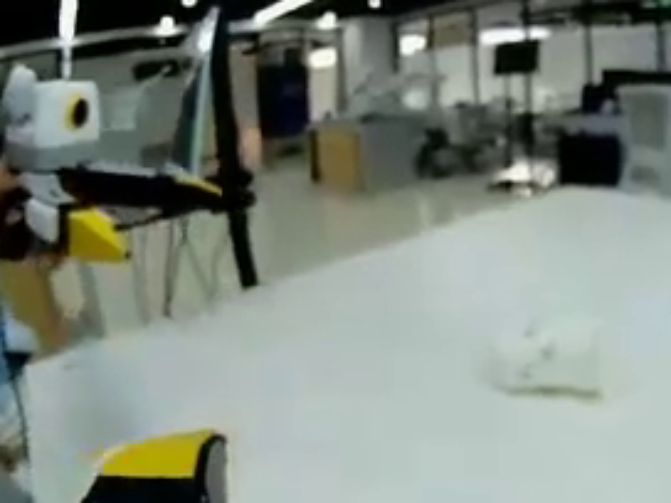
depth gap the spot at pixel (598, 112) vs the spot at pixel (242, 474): 3.94 metres
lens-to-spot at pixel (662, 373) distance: 0.39 metres
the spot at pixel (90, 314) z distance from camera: 1.92 metres
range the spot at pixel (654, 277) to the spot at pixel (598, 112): 4.44 metres
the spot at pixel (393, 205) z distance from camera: 4.76 metres
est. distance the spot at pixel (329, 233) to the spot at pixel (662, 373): 3.82 metres
